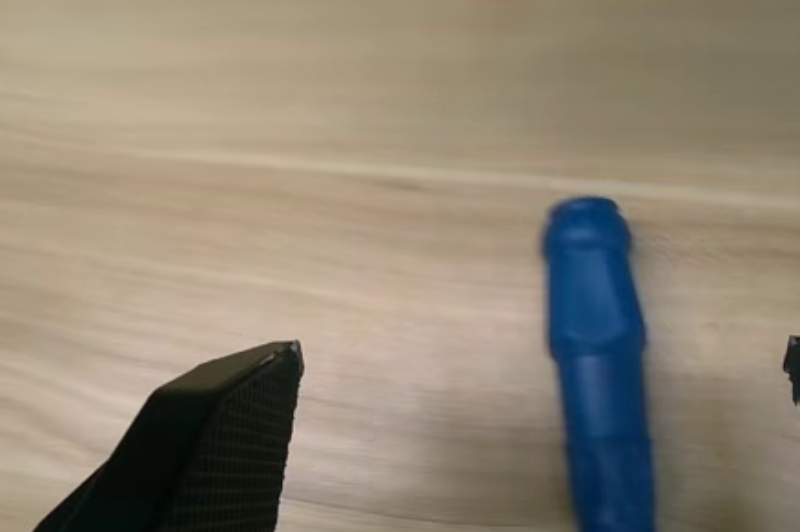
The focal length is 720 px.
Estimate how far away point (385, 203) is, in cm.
17.6
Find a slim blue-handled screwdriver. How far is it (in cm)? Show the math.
Pixel: (593, 306)
Endpoints: (569, 468), (651, 459)
Apparent size = √((651 − 569)² + (468 − 459)²) = 82 px
Physical size ≈ 1.7 cm
Distance = focal length × physical size / apparent size = 720 × 1.7 / 82 = 14.9 cm
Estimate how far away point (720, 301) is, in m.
0.158
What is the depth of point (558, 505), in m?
0.157
